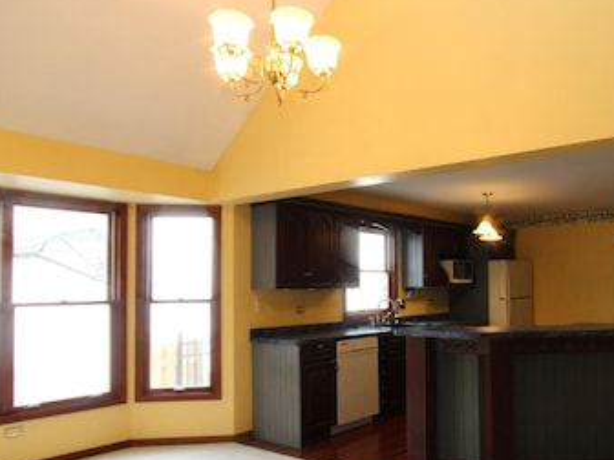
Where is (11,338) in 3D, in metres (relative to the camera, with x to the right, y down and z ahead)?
(-2.31, 0.89, 4.78)

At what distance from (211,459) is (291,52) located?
349 cm

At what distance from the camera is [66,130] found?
4470 mm

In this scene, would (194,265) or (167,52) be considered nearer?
(167,52)

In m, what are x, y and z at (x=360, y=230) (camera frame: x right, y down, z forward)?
(0.67, 0.02, 6.47)

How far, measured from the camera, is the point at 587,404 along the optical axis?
3.68 meters

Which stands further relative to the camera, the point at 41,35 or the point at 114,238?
the point at 114,238

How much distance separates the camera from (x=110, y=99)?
4372 mm

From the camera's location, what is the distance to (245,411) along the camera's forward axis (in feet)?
17.4

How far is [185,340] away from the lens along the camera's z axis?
5372 millimetres

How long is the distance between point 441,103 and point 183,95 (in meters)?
2.09

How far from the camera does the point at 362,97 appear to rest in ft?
13.3

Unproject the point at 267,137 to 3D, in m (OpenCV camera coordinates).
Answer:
(-0.30, -0.78, 4.83)

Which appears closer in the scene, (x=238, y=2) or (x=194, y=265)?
(x=238, y=2)

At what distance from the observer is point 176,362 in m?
5.35

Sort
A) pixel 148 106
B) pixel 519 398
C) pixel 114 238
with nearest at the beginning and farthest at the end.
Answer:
pixel 519 398, pixel 148 106, pixel 114 238

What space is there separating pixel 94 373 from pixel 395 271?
11.8 ft

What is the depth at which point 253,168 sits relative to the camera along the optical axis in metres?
4.95

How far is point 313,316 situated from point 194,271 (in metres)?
1.37

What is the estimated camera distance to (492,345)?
355cm

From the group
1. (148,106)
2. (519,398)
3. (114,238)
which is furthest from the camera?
(114,238)

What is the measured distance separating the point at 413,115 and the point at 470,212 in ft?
14.3

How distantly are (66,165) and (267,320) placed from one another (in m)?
2.23
